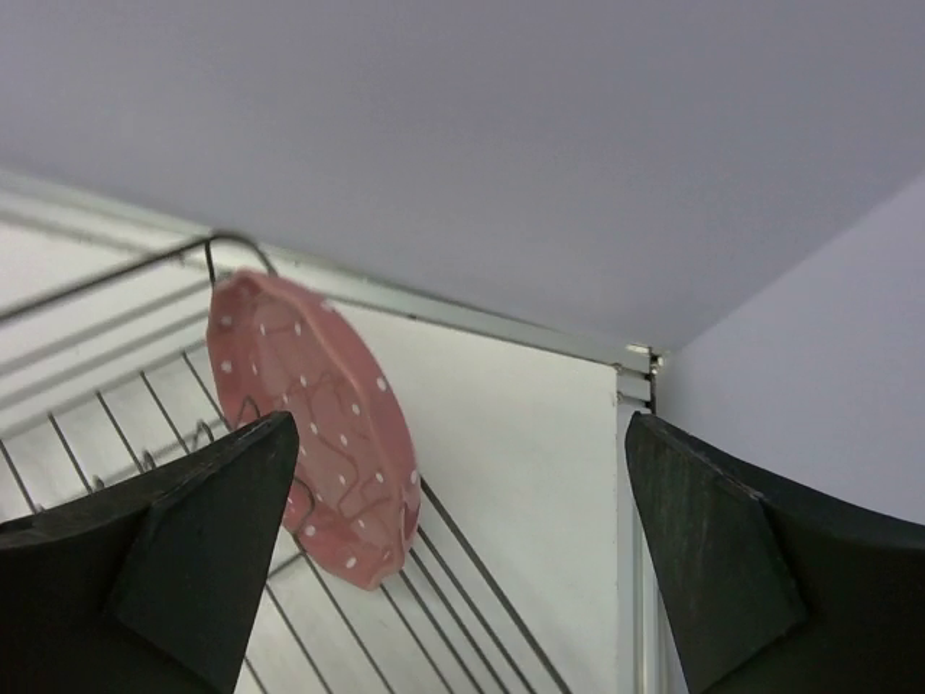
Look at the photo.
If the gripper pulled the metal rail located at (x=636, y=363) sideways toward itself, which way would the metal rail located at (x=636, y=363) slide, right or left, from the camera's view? left
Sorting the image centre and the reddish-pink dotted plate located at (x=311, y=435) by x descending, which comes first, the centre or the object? the centre
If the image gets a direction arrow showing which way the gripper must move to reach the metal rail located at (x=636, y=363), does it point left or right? right
